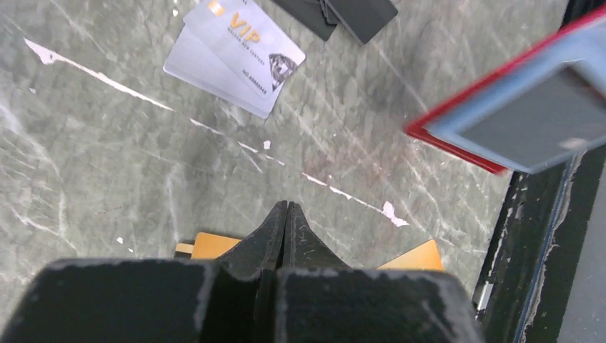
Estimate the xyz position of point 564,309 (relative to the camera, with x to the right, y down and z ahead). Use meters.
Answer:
(0.296, 0.153, 0.345)

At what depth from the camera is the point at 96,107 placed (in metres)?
0.216

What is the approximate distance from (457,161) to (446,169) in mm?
16

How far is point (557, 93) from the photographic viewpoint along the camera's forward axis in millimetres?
133

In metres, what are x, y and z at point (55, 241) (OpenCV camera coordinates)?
(-0.167, 0.047, 0.207)

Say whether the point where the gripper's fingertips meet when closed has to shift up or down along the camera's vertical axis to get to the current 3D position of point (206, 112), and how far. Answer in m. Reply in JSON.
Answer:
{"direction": "up", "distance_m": 0.065}

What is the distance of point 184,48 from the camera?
0.232 m

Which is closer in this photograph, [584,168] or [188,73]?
[188,73]

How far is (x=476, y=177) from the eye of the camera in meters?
0.318

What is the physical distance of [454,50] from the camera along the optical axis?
12.32 inches

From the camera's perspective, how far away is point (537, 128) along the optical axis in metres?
0.152

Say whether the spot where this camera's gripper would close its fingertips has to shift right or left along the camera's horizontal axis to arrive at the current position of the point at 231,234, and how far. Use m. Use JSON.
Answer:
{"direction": "left", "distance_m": 0.050}

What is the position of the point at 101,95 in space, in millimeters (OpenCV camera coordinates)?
(-142, -55, 217)

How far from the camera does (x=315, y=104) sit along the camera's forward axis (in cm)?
26.6

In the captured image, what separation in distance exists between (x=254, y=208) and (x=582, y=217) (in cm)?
38.4

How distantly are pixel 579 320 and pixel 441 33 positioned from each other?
360 millimetres

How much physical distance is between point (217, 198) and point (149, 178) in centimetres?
5.1

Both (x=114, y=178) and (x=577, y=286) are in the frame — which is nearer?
(x=114, y=178)

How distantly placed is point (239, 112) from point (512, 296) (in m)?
0.341

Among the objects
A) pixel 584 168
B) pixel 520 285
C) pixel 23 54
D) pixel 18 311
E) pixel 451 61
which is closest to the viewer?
pixel 18 311

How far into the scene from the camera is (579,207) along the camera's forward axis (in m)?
0.356

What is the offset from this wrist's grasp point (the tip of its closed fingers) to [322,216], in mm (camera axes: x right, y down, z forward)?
(24, 19, 116)

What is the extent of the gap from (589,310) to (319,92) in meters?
0.406

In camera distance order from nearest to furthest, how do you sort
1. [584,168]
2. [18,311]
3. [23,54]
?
[18,311], [23,54], [584,168]

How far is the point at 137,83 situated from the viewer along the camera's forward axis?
0.736 ft

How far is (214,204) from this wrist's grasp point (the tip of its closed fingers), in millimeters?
109

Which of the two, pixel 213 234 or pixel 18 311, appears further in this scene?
pixel 213 234
